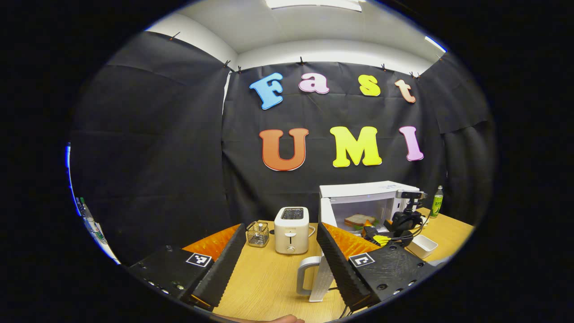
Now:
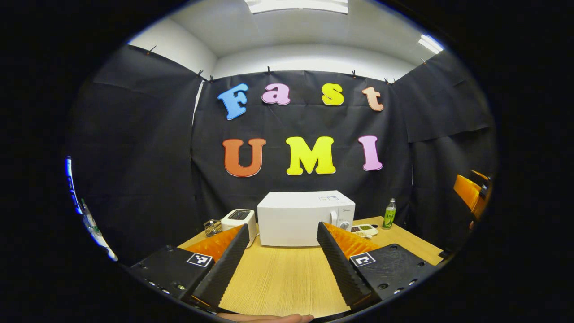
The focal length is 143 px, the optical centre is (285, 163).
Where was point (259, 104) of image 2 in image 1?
[296, 93]
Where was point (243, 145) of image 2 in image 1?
[283, 135]
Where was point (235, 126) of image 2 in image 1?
[272, 116]
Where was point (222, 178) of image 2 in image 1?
[259, 173]
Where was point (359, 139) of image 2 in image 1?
[400, 129]
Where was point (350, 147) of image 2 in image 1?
[392, 137]
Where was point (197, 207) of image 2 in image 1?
[229, 207]
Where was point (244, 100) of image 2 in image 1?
[279, 89]
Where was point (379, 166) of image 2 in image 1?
[421, 156]
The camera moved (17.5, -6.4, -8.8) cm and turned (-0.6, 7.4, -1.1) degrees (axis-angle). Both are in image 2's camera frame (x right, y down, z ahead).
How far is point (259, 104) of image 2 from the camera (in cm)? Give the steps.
Same point in image 1: (296, 93)
Lens distortion: too large to triangulate
Depth by eye ~ 98.9 cm
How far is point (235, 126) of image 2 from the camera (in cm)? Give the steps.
Same point in image 1: (272, 116)
Lens distortion: too large to triangulate
Depth by eye ~ 97.2 cm
